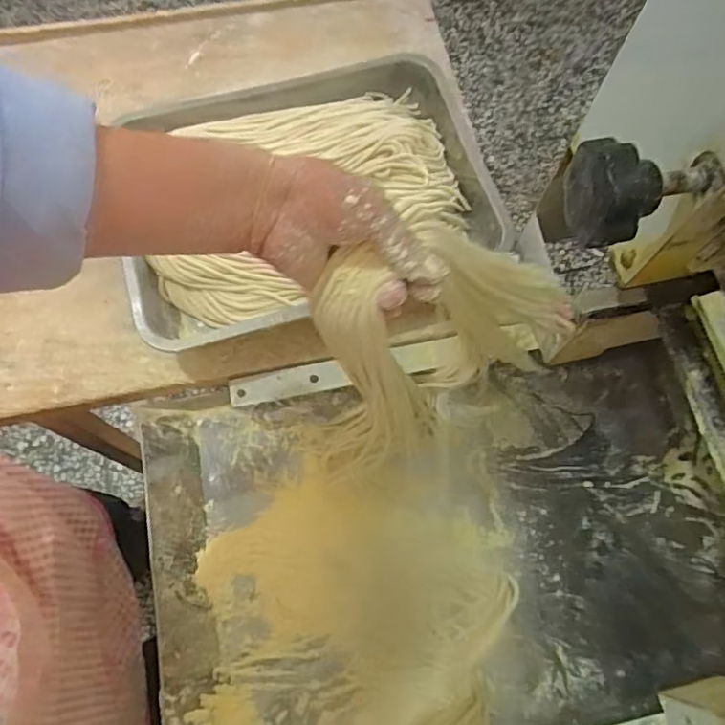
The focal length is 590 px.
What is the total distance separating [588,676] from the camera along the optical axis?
58.4cm

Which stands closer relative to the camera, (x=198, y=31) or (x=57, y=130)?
(x=57, y=130)

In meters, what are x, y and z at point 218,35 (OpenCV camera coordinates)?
(-0.190, -0.432, 0.778)

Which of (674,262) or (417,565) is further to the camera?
(417,565)

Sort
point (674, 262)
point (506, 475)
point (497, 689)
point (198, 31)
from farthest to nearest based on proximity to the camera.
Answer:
point (198, 31) > point (506, 475) > point (497, 689) > point (674, 262)

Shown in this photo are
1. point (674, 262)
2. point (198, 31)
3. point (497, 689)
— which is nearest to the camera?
point (674, 262)

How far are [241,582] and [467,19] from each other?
5.646 ft

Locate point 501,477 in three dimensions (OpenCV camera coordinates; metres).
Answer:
(0.156, 0.129, 0.659)

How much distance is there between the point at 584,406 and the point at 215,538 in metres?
0.440

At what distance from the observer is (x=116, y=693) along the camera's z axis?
60.7 cm

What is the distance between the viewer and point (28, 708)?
1.437 ft

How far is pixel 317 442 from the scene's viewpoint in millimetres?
659

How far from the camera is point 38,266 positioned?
301 mm

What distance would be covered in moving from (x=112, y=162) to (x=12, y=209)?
0.054m

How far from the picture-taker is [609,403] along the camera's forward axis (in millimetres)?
686

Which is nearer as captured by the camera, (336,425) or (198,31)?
(336,425)

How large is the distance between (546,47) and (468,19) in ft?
0.802

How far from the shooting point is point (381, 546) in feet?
2.048

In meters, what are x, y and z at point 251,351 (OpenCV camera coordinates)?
(-0.119, -0.012, 0.627)

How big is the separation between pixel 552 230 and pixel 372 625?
0.440 meters

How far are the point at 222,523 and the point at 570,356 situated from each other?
408mm

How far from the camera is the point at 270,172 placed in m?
0.313

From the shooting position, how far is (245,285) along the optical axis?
0.620 metres
